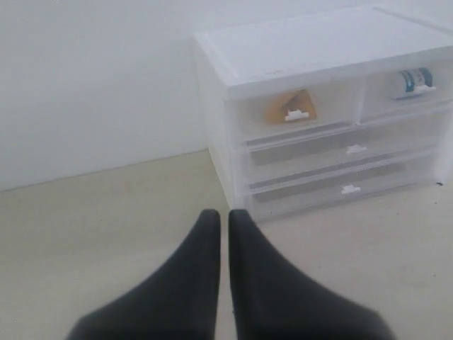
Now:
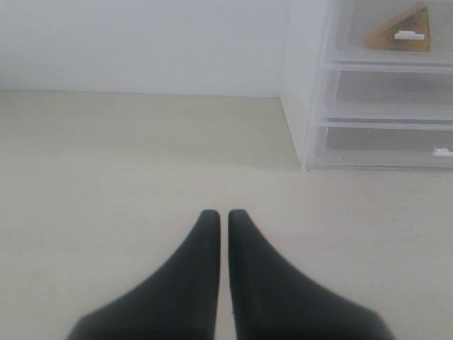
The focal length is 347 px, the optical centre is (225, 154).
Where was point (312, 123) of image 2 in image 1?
[237, 194]
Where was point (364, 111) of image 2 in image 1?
[277, 173]
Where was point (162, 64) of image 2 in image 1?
[87, 145]
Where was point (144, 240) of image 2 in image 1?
out of view
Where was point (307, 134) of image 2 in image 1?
[235, 202]
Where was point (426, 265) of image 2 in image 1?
hidden
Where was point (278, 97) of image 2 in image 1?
[206, 148]
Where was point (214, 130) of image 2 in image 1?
[152, 204]
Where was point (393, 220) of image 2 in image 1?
[320, 267]
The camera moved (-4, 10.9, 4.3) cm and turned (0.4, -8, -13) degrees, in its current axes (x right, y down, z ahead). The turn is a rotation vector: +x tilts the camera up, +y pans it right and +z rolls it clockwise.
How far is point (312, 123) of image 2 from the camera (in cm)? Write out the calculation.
Match in image 1: (237, 194)
Lens distortion: small
Without the rotation = (237, 194) rotated by (-0.4, 8, 13) degrees = (276, 204)
Parallax in y = 204 - 123 = 81 px
Pixels from centre = 204 - 154 = 50 px
Depth = (focal length * move down - pixels from centre * move ahead) / parallax = (347 * 10.9 - 50 * 4.3) / 81 = (3782.3 - 215) / 81 = 3567.3 / 81 = 44.0 cm
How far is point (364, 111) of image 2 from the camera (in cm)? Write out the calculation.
Match in image 1: (277, 173)
Lens distortion: small
Without the rotation = (277, 173) rotated by (-0.4, 8, 13) degrees = (321, 193)
Parallax in y = 193 - 111 = 82 px
Pixels from centre = 193 - 154 = 39 px
Depth = (focal length * move down - pixels from centre * move ahead) / parallax = (347 * 10.9 - 39 * 4.3) / 82 = (3782.3 - 167.7) / 82 = 3614.6 / 82 = 44.1 cm
